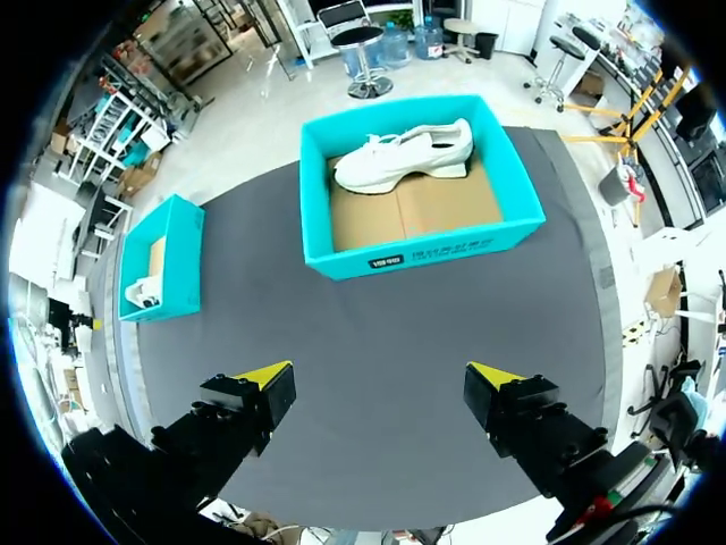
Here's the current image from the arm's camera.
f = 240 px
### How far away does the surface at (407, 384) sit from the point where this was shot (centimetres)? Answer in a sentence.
From the viewpoint of this photo, the surface at (407, 384) is 41.6 centimetres away.

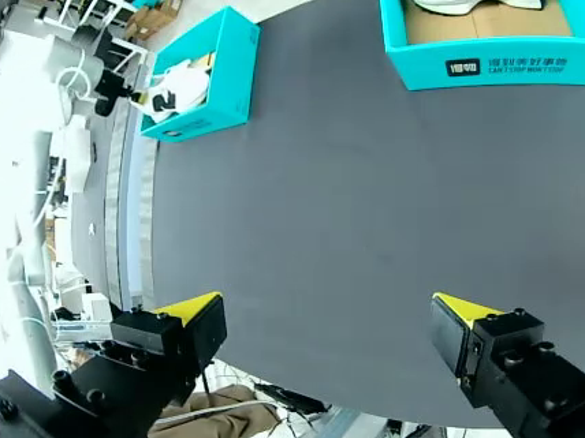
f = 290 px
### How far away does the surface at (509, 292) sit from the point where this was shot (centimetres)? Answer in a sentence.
From the viewpoint of this photo, the surface at (509, 292) is 36.1 centimetres away.

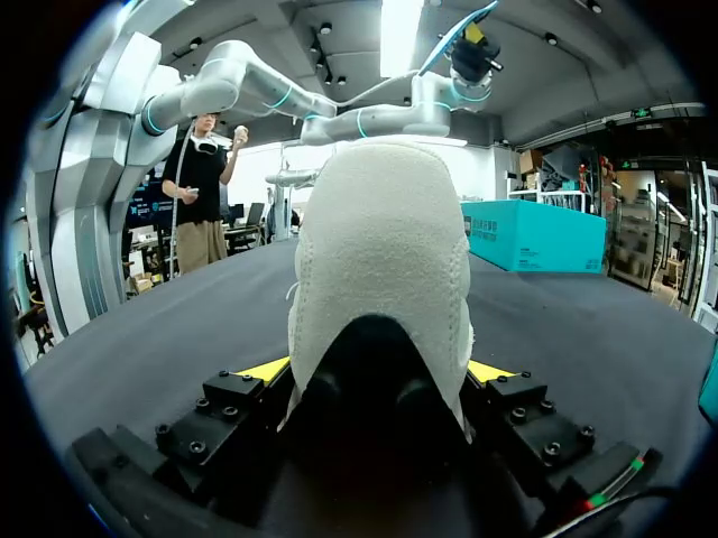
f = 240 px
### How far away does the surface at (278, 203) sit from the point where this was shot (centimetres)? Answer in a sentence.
From the viewpoint of this photo, the surface at (278, 203) is 200.9 centimetres away.

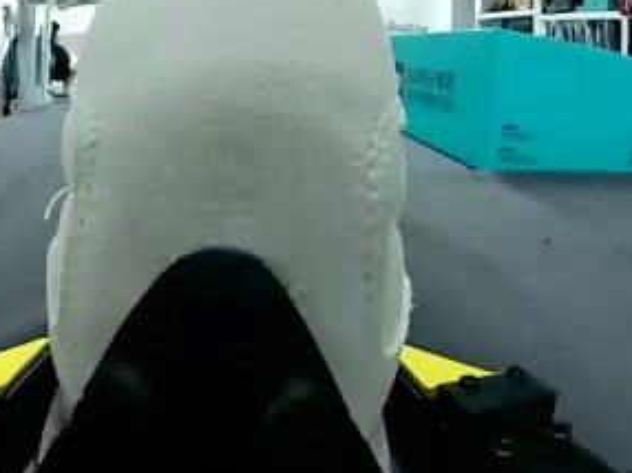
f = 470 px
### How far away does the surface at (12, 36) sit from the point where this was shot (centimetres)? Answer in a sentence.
From the viewpoint of this photo, the surface at (12, 36) is 168.3 centimetres away.

